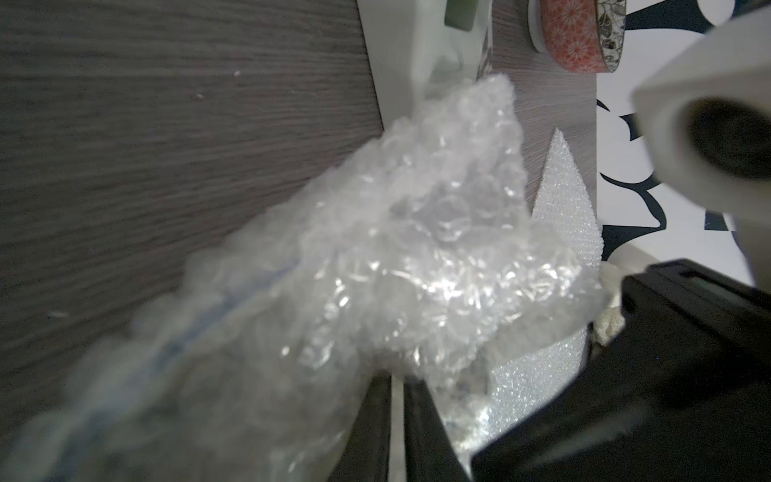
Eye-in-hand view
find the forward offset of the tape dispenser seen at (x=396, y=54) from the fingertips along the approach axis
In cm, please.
7.1

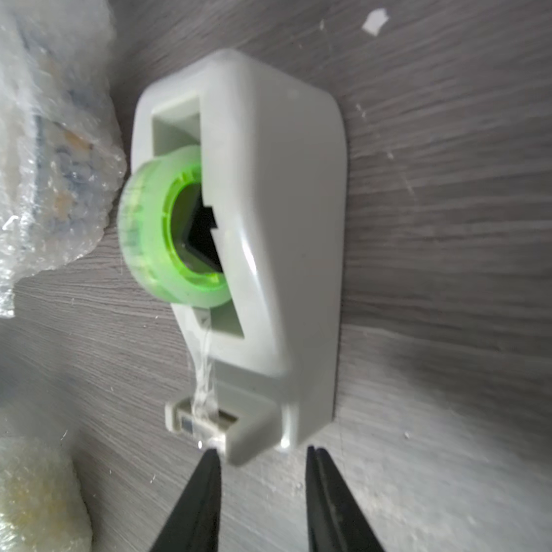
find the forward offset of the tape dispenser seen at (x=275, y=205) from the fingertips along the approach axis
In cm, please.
2.6

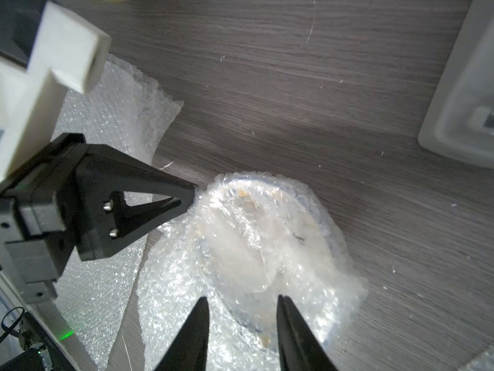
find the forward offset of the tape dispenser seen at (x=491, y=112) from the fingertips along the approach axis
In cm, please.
5.4

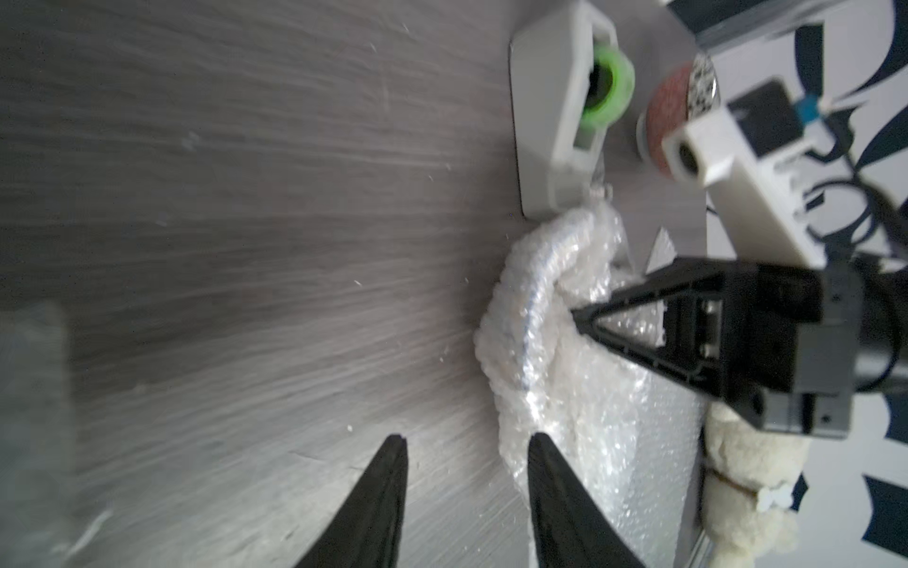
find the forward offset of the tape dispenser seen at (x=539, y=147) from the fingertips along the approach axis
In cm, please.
15.2

